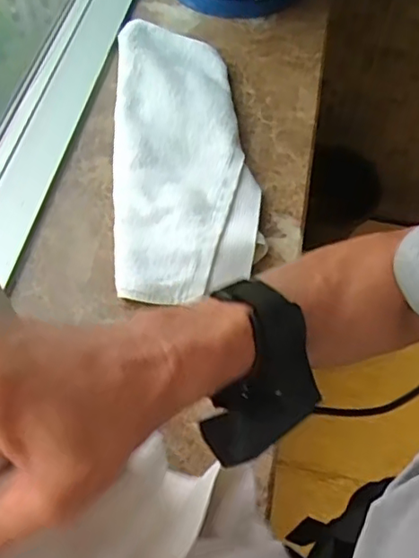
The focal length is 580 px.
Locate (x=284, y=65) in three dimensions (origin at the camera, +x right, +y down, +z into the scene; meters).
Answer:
(0.099, -0.279, 0.751)

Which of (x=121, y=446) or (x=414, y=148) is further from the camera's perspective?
(x=414, y=148)

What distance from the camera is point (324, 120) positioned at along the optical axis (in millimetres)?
1421

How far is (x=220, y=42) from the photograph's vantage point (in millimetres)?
744

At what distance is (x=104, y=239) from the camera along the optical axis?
0.606m

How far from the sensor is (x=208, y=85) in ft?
2.210

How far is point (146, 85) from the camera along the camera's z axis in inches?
25.23

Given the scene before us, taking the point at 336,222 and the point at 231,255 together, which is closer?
the point at 231,255

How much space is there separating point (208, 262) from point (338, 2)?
74.1 cm

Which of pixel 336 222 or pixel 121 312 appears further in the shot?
pixel 336 222

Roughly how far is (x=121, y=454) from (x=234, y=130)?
1.522ft

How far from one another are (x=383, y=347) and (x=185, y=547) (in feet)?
0.579

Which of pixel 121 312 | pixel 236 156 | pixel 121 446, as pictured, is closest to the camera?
pixel 121 446

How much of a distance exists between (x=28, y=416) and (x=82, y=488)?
39 millimetres

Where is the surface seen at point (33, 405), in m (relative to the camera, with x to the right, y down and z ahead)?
(-0.073, 0.052, 0.240)

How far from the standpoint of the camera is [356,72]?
4.154 ft

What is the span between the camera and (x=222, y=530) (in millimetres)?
440

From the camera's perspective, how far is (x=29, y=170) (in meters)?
0.629

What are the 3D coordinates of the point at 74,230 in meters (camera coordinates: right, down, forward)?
(-0.145, -0.052, 0.616)

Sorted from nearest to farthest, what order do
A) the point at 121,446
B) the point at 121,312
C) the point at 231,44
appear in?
the point at 121,446 → the point at 121,312 → the point at 231,44

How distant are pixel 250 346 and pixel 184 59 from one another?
19.27 inches

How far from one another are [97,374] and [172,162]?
39.5 centimetres

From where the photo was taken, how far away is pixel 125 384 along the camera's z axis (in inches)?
10.20
